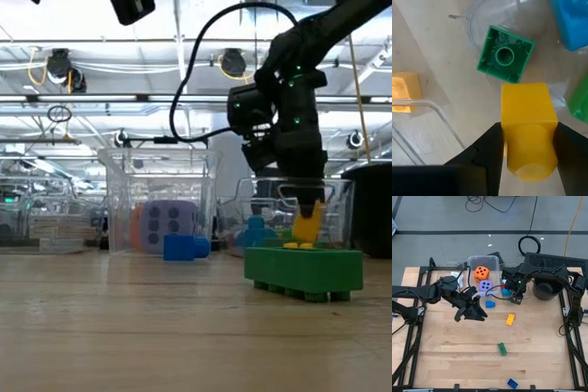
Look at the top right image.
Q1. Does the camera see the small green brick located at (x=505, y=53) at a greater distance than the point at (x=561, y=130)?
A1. Yes

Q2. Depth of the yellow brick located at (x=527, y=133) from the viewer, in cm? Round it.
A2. 9 centimetres

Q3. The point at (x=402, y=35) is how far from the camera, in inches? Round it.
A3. 6 inches

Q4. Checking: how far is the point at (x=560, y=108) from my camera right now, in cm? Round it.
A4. 15 centimetres

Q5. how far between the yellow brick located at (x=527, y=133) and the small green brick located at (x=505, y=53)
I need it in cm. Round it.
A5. 7 centimetres

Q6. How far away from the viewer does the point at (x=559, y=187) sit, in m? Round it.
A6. 0.19 metres

